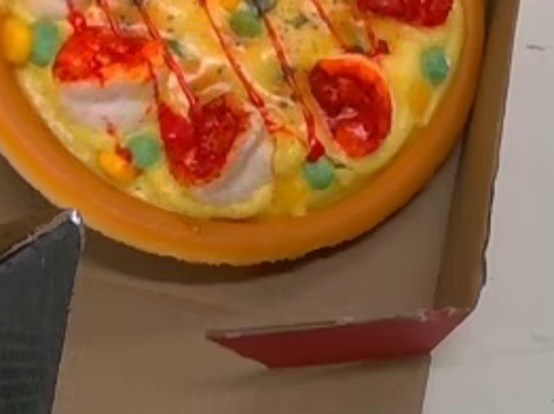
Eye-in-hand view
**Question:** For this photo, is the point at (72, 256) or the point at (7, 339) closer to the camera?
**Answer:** The point at (7, 339).

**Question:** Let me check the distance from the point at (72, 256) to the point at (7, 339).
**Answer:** About 2.3 centimetres.

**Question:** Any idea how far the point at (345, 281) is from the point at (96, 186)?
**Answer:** About 7.7 centimetres.

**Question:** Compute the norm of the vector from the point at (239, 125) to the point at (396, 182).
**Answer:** About 4.9 centimetres.

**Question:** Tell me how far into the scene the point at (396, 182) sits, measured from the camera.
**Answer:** About 24.7 centimetres.

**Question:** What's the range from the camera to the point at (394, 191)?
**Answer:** About 24.7 centimetres.

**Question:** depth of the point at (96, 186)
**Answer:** About 24.0 centimetres.

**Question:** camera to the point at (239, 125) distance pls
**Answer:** About 24.0 centimetres.

